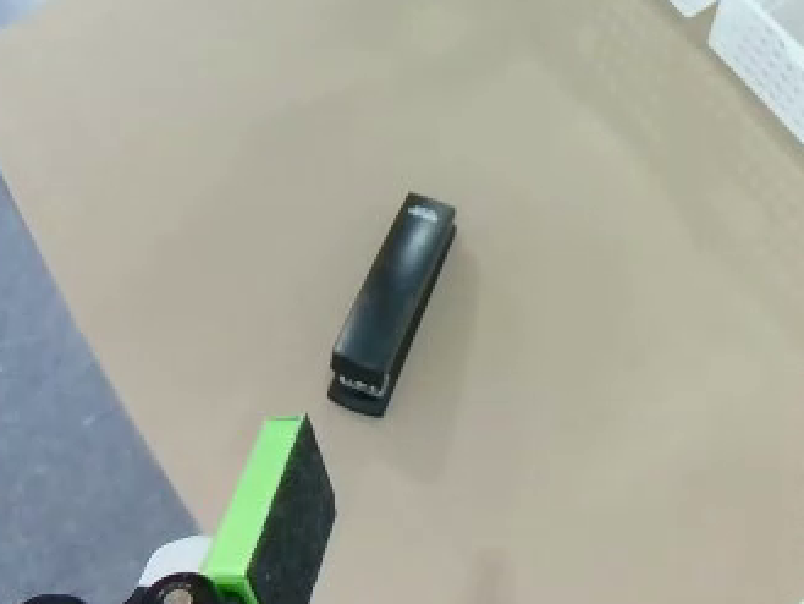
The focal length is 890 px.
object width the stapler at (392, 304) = 0.034 meters
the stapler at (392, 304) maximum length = 0.119 meters
